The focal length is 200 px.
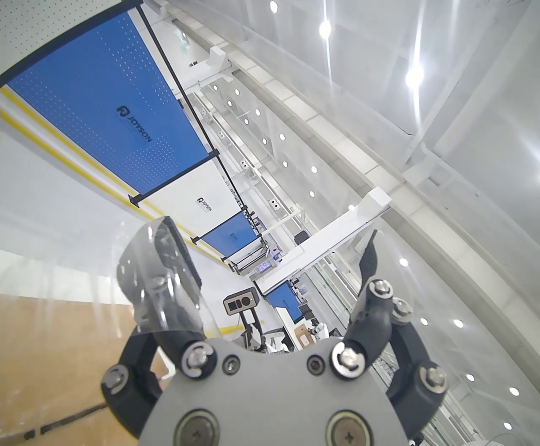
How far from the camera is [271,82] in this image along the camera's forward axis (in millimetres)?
7475

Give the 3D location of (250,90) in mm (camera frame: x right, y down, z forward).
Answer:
(-1104, -5640, 8426)

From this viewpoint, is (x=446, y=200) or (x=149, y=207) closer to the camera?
(x=149, y=207)

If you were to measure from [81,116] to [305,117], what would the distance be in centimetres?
662.6

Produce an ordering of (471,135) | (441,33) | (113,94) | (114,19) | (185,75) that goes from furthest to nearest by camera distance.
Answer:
(185,75) > (471,135) > (441,33) > (113,94) > (114,19)

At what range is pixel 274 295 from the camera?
20.935 feet

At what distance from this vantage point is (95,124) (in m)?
1.56

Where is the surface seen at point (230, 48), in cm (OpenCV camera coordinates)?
(-195.3, -730.5, 814.1)

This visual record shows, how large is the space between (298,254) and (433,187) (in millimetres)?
4493

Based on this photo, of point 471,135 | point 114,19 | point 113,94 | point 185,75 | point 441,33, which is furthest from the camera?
point 185,75

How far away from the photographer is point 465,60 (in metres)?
3.35

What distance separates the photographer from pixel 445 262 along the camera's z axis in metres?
5.76

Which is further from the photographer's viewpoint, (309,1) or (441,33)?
(309,1)

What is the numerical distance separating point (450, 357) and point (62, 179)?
9615 millimetres

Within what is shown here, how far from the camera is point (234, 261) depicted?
4.84 meters

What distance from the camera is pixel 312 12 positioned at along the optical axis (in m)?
5.02

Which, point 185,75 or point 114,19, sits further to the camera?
point 185,75

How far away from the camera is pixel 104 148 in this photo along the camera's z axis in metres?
1.73

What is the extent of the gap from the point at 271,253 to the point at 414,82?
18.114ft

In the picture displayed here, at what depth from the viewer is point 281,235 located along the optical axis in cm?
724.5

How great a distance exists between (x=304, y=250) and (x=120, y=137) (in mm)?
5087

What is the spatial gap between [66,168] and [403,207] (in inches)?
275.53

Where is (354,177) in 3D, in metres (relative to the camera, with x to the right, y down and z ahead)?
(2.595, -1.514, 6.696)
